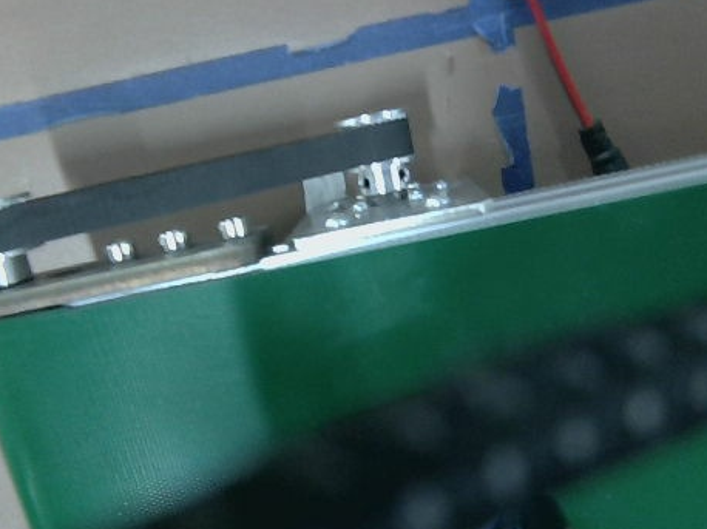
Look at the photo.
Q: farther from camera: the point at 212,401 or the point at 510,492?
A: the point at 212,401
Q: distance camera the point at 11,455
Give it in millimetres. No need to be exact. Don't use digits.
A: one hundred eighty-two millimetres
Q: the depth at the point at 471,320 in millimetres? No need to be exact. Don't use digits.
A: one hundred sixty-eight millimetres
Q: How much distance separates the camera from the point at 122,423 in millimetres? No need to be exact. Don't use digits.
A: one hundred seventy-eight millimetres
